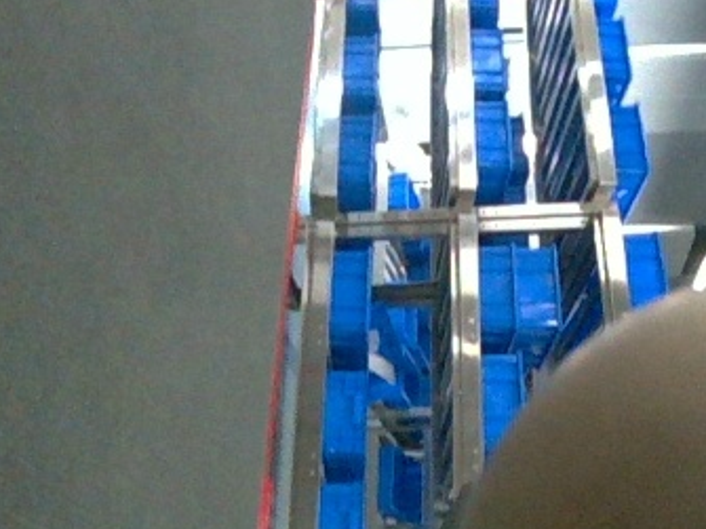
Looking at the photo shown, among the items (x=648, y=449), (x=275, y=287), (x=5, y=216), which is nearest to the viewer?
(x=648, y=449)

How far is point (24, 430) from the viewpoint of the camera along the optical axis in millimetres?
359

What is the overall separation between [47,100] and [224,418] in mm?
315

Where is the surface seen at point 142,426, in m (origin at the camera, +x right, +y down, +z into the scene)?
(-0.114, 0.089, 0.481)

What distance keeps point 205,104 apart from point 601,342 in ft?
1.77

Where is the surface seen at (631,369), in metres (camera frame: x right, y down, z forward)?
(0.027, 0.010, 0.079)

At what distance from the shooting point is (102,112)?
0.44 meters

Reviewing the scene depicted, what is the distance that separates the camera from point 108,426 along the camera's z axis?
0.44 metres

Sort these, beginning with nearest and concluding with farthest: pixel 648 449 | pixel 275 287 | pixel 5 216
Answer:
1. pixel 648 449
2. pixel 5 216
3. pixel 275 287

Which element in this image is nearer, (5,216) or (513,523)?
(513,523)

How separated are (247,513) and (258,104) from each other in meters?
0.34

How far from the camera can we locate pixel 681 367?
0.249 feet

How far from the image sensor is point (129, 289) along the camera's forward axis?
46.7cm

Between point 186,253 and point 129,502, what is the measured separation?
0.540 feet

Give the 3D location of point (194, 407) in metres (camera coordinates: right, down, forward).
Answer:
(-0.102, 0.095, 0.574)

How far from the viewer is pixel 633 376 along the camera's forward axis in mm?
78

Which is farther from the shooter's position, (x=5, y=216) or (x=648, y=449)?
(x=5, y=216)

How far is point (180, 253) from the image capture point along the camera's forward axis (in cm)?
55.0

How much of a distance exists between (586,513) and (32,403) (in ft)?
1.08

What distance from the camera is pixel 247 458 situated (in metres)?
0.69

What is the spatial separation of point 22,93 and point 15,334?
0.10 metres

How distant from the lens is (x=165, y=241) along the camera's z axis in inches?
20.63
